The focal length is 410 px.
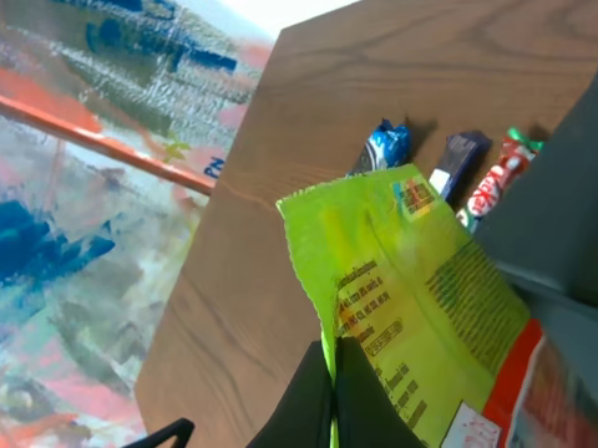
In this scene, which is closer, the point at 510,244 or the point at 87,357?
the point at 510,244

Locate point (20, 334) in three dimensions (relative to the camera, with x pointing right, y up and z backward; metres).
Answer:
(-0.643, -0.256, -0.979)

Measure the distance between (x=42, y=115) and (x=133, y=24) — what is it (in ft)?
0.95

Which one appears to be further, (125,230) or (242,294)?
(125,230)

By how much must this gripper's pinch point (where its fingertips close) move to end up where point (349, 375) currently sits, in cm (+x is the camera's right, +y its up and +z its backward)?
(0.3, 0.7, 2.2)

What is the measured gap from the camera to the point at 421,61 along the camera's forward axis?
45.3cm

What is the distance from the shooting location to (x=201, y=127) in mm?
1080

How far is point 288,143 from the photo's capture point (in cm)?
65.1

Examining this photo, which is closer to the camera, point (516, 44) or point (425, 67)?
point (516, 44)

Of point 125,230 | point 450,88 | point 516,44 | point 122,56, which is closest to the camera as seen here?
point 516,44

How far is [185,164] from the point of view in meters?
1.08

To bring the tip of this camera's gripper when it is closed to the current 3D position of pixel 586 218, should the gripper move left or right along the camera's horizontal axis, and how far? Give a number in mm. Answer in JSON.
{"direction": "right", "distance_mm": 150}

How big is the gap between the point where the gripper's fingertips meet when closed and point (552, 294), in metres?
0.15

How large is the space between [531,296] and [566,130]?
14.0 centimetres

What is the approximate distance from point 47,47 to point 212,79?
0.36 meters

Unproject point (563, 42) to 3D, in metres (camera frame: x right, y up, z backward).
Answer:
(0.221, 0.151, -0.318)

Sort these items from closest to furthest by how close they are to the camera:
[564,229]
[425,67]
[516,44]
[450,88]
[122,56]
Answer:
[564,229], [516,44], [450,88], [425,67], [122,56]

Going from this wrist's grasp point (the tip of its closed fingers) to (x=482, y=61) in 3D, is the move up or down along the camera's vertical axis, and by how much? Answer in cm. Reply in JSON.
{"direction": "up", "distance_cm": 19.4}

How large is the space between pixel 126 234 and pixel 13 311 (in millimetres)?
291

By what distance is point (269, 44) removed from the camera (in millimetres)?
1105

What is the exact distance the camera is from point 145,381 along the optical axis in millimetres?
816

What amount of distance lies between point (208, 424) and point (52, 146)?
28.41 inches

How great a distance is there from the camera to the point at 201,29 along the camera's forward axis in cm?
102.3

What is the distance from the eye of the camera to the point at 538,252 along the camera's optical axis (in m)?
0.21

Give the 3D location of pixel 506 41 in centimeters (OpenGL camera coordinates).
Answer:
(19.6, 17.2, -36.5)

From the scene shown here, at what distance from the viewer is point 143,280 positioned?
1.09 metres

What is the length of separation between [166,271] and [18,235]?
0.34m
